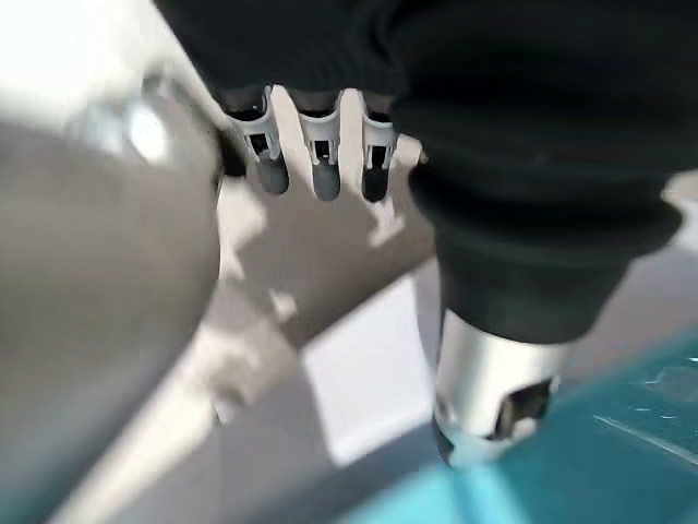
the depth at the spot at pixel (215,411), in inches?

32.3 in or so.

